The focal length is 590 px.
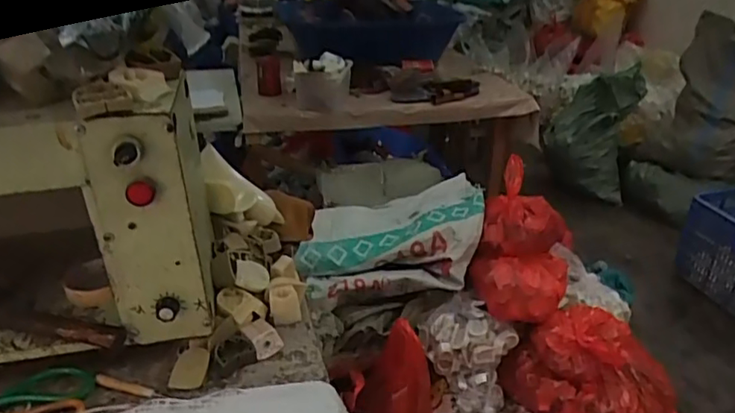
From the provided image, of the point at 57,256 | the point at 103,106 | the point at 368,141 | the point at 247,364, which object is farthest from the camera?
the point at 368,141

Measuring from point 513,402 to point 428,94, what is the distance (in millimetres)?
848

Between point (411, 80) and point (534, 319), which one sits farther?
point (411, 80)

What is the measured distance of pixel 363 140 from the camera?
243.4 cm

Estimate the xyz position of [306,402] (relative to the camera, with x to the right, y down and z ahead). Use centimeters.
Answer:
(-6.7, 21.7, 64.9)

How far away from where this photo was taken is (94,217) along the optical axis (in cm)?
62.1

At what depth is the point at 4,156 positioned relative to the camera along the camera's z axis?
0.573 metres

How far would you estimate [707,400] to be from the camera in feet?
5.590

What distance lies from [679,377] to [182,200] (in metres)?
1.725

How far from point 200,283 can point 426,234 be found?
0.711m

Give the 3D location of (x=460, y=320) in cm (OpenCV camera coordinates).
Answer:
(21.4, 26.2, 135.2)

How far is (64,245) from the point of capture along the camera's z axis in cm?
83.9

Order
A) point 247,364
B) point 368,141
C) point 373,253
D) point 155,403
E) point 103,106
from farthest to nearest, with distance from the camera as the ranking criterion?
point 368,141 → point 373,253 → point 247,364 → point 155,403 → point 103,106

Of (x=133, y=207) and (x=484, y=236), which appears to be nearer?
(x=133, y=207)

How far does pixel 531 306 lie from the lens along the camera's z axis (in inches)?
50.70

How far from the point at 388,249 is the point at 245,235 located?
500 mm

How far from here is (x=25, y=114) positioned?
590 mm

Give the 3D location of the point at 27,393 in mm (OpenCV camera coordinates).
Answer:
(-395, 218, 682)

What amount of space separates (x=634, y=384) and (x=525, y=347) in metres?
0.244

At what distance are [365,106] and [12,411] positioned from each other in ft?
3.872

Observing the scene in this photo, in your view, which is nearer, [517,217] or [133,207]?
[133,207]

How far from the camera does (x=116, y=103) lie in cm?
57.2

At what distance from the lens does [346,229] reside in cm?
135.7
